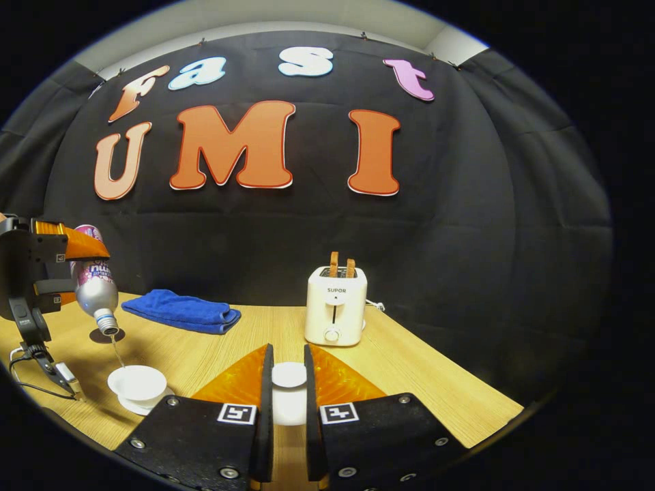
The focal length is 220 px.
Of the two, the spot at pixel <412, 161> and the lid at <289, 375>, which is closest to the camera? The lid at <289, 375> is the nearer one.
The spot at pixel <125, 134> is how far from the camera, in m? The camera is 0.46m from the spot at pixel <125, 134>.
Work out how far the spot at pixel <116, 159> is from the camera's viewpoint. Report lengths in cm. Its depth is about 48cm.
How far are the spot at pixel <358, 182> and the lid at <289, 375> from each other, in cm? Approximately 62cm.
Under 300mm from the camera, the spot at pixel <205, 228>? No.
